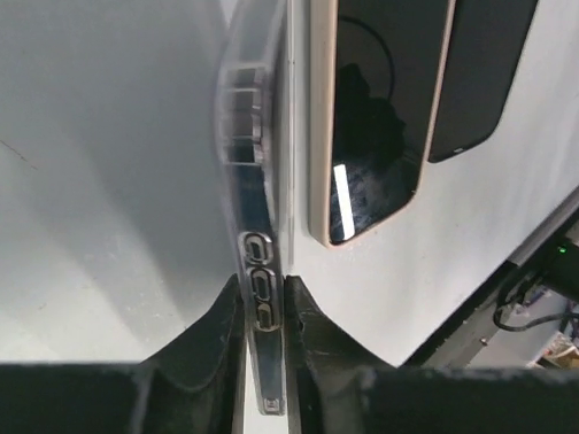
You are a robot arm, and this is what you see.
Find the real distance, not the image one, between the surface at (523, 310) and the surface at (277, 342). Reply in plain English.
Taking depth into account, the surface at (523, 310) and the surface at (277, 342) are 0.599 m apart.
Find the real distance, not the image one, between the surface at (427, 37) and the surface at (62, 180). Reply in plain English.
Taking depth into account, the surface at (427, 37) and the surface at (62, 180) are 0.164 m apart.
Find the real distance, not the image one, between the surface at (532, 93) and the surface at (36, 162). Reply in plain English.
Taking depth into account, the surface at (532, 93) and the surface at (36, 162) are 0.327 m apart.
